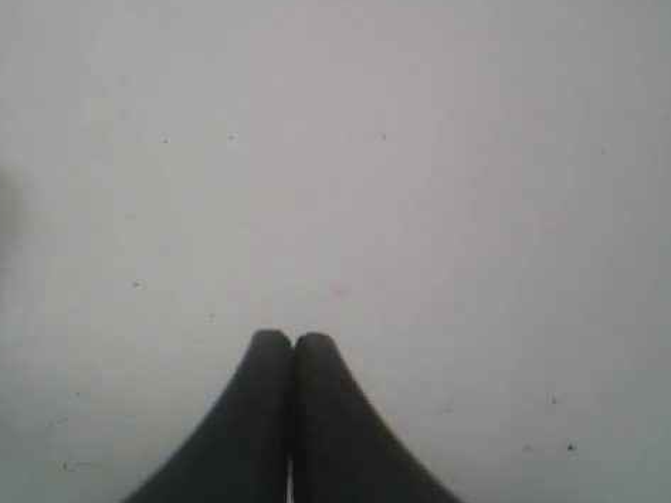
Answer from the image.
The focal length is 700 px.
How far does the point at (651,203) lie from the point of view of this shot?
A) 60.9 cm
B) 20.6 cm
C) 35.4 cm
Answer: C
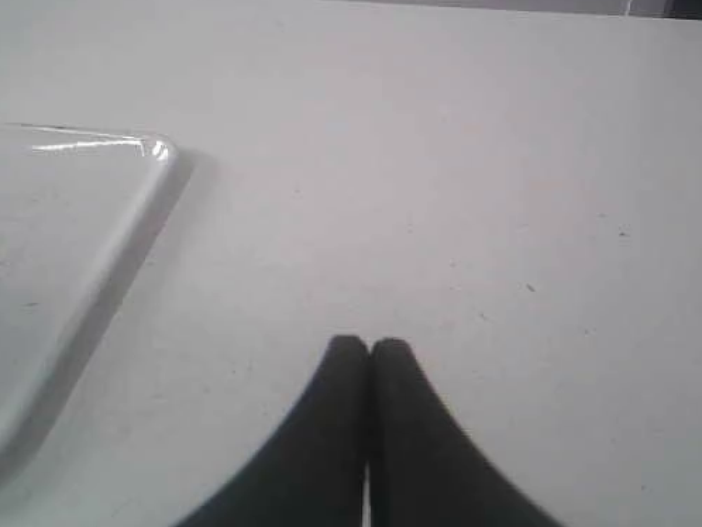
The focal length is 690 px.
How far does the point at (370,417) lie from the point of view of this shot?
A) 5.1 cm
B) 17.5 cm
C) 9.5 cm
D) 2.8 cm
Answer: C
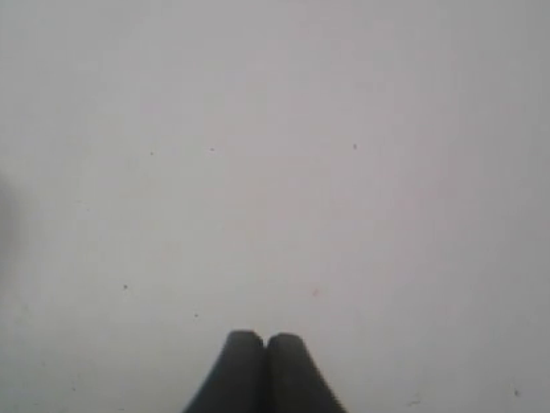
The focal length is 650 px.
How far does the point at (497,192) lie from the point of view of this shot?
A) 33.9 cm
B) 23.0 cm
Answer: A
